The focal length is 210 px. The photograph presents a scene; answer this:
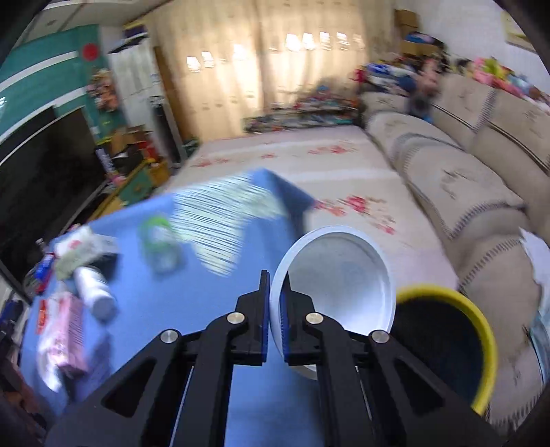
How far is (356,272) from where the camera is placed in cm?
13.4

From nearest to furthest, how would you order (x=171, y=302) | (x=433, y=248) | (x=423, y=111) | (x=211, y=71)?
(x=171, y=302)
(x=433, y=248)
(x=423, y=111)
(x=211, y=71)

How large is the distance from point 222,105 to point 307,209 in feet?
8.254

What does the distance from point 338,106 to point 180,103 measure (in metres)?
1.950

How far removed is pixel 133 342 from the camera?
0.585ft

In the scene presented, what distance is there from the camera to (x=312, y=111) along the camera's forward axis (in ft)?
6.793

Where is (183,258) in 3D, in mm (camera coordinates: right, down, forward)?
(-121, 45, 264)

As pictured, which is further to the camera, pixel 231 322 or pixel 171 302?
pixel 171 302

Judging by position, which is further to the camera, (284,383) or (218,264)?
(218,264)

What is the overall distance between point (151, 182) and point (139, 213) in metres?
1.938

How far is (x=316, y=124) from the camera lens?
206.1 cm

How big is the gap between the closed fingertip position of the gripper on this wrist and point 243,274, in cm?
11.2

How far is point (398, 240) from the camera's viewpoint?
0.842 m

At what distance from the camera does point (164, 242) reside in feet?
0.784

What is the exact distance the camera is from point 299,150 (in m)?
1.679

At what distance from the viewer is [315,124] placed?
2064 millimetres

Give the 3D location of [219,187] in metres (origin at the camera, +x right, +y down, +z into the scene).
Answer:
(-0.089, -0.062, 0.337)

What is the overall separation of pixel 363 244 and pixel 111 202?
6.292ft

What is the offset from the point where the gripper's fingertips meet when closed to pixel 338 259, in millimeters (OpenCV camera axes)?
(42, -14, 5)

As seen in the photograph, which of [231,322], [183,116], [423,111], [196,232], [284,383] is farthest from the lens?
[183,116]

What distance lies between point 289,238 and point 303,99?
247.4cm

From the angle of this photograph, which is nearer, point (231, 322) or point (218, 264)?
point (231, 322)

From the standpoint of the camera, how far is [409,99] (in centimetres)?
130.2

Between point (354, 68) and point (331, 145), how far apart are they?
4.284 feet

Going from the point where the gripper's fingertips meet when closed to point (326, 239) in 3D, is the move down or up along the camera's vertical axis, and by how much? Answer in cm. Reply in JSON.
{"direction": "up", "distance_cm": 2.7}

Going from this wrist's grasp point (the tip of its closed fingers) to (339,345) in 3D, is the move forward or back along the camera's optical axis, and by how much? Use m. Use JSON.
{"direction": "back", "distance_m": 0.068}

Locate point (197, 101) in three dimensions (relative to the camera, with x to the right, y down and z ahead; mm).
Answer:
(-985, -1596, 2275)
